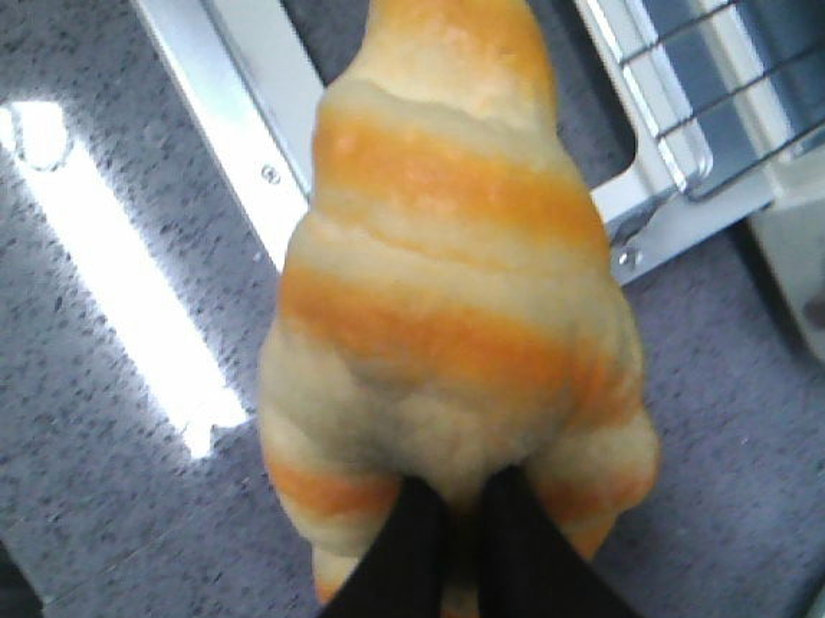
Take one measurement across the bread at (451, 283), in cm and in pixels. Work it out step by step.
True span ~ 5.6 cm
Edge pixels: (277, 312), (609, 257)
Apparent span = sqrt((609 - 277)**2 + (312 - 257)**2) = 337 px
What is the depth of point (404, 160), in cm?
10.6
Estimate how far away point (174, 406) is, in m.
0.24
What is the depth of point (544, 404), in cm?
10.8
